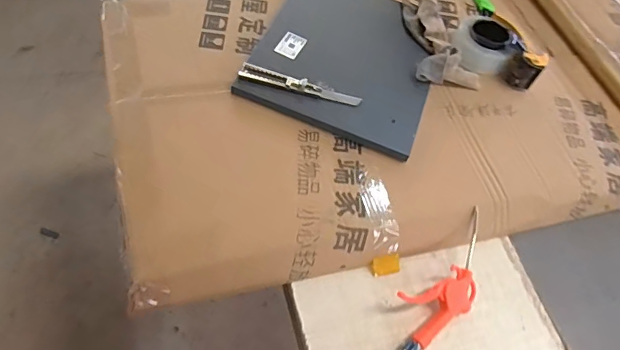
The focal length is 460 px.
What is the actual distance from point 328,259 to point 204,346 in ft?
2.54

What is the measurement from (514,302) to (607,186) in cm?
27.7

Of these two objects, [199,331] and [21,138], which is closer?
[199,331]

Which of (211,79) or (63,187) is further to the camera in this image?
(63,187)

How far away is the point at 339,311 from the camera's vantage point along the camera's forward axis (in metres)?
0.68

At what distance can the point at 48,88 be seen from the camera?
1.57m

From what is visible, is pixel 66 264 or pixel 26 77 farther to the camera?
pixel 26 77

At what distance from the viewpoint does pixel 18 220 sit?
4.394 ft

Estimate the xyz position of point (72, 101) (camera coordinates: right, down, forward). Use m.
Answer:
(-0.807, -0.250, 1.555)

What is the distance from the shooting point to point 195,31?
0.82m

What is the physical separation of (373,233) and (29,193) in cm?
117.7

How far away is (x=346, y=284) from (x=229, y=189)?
23.1 centimetres

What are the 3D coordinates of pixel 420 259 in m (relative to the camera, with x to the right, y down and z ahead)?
(0.178, 0.135, 0.737)

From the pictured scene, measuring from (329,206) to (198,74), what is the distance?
1.061 feet

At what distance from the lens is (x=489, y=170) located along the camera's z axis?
2.475ft

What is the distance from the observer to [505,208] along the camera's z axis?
0.75 meters

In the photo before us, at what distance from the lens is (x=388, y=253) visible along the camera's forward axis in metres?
0.70

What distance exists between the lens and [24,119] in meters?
1.50

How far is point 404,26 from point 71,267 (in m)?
1.10

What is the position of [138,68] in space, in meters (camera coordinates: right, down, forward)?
(-0.288, -0.178, 0.766)

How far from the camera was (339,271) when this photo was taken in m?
0.69

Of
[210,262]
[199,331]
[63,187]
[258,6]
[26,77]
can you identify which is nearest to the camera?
[210,262]

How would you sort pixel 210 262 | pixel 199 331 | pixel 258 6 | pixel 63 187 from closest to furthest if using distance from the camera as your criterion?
pixel 210 262
pixel 258 6
pixel 199 331
pixel 63 187
